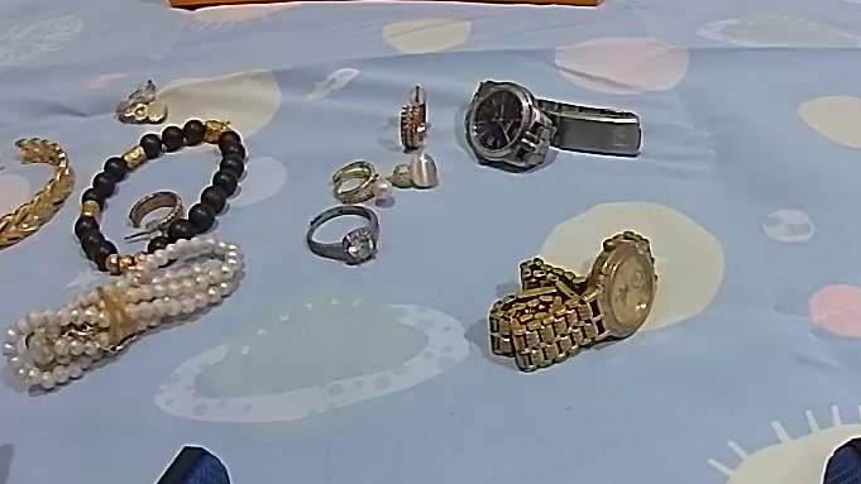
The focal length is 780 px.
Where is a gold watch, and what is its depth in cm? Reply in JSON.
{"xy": [563, 310], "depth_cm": 17.7}
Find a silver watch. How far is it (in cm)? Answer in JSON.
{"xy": [513, 128], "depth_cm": 23.3}
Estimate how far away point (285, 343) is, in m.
0.18
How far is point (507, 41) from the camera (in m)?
0.30
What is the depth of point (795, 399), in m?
0.17
